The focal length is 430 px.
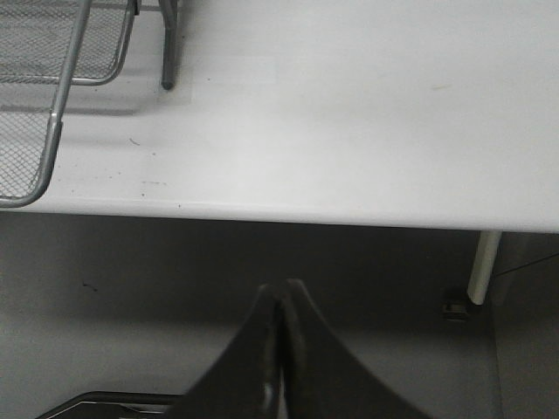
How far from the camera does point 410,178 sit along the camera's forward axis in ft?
1.169

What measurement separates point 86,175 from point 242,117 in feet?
0.459

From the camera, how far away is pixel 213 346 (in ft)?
3.232

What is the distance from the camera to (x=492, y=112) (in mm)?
375

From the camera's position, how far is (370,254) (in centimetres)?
103.1

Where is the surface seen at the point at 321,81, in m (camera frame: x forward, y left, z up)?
(0.388, -0.041, 0.106)

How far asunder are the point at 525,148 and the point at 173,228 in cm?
84.6

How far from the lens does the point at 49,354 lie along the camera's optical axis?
3.238 feet

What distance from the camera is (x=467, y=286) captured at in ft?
3.268

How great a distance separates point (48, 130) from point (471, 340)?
96.8cm

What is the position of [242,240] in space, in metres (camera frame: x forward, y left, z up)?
(1.054, 0.084, -0.101)

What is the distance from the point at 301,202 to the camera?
352mm

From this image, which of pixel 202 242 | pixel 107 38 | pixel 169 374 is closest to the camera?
pixel 107 38

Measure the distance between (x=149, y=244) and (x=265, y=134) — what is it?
76.8 centimetres

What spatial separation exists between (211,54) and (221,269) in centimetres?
70.9

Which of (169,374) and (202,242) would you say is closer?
(169,374)

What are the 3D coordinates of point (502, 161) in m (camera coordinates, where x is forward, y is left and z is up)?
(0.360, -0.187, 0.031)

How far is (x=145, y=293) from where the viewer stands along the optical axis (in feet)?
3.360

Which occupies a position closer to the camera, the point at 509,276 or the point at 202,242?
the point at 509,276

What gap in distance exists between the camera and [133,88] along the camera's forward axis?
38.7 centimetres

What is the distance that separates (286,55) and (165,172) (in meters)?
0.155

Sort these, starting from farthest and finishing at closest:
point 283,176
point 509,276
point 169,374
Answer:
point 169,374
point 509,276
point 283,176
